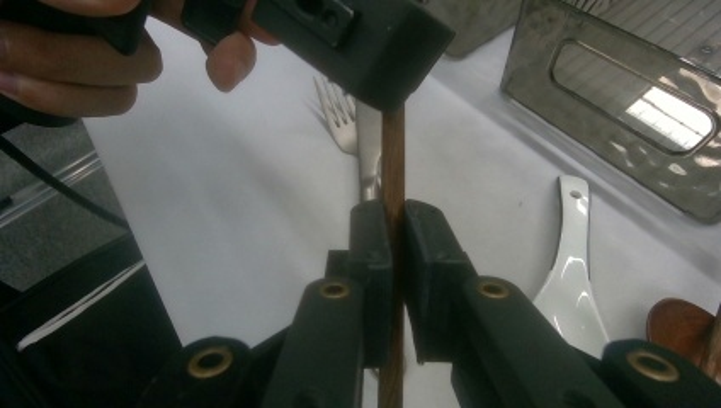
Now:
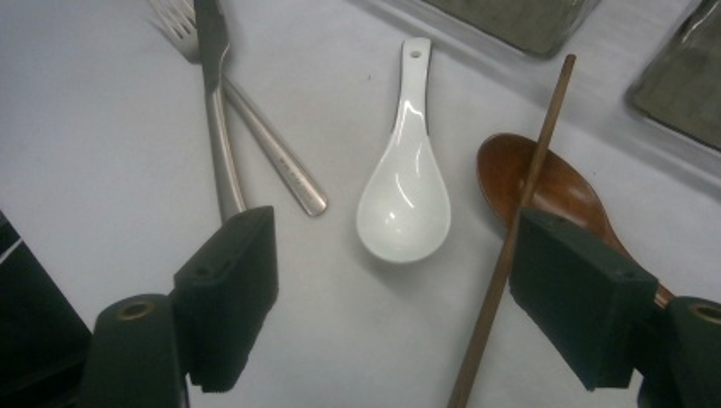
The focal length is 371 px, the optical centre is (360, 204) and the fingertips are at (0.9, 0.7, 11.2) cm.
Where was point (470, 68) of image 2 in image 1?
[624, 216]
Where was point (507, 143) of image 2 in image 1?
[680, 310]
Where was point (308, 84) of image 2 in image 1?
[458, 197]
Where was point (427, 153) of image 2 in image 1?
[589, 301]
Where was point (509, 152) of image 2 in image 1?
[680, 318]
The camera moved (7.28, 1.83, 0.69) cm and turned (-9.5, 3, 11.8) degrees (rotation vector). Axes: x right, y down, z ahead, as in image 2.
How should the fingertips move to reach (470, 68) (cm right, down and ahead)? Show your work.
Match in image 1: (624, 216)
Lens distortion: small
With the camera's turn undone = (624, 216) rotated by (9.5, -3, -11.8) degrees = (591, 103)
Parallax in x = 591 - 470 = 121 px
Pixels from centre = 591 - 360 = 231 px
Depth = (focal length * move right - pixels from centre * move ahead) / parallax = (371 * 7.28 - 231 * 0.69) / 121 = (2700.88 - 159.39) / 121 = 2541.49 / 121 = 21.0 cm
Right of the camera = (x - centre x) * depth / focal length = (470 - 360) * 21.0 / 371 = 6.2 cm
Down from the camera = (y - centre y) * depth / focal length = (68 - 204) * 21.0 / 371 = -7.7 cm
From the fingertips = (right, down, depth) - fingertips = (6.2, -7.7, 21.0) - (0.9, 0.7, 11.2) = (5.3, -8.4, 9.8) cm
Would closing now pinch that exact spot? no
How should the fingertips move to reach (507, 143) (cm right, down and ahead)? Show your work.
Match in image 1: (680, 310)
Lens distortion: small
With the camera's turn undone = (680, 310) rotated by (9.5, -3, -11.8) degrees = (650, 182)
Parallax in x = 650 - 507 = 143 px
Pixels from centre = 650 - 360 = 290 px
Depth = (focal length * move right - pixels from centre * move ahead) / parallax = (371 * 7.28 - 290 * 0.69) / 143 = (2700.88 - 200.1) / 143 = 2500.78 / 143 = 17.5 cm
Right of the camera = (x - centre x) * depth / focal length = (507 - 360) * 17.5 / 371 = 6.9 cm
Down from the camera = (y - centre y) * depth / focal length = (143 - 204) * 17.5 / 371 = -2.9 cm
From the fingertips = (right, down, depth) - fingertips = (6.9, -2.9, 17.5) - (0.9, 0.7, 11.2) = (6.0, -3.6, 6.3) cm
Would closing now pinch that exact spot? no
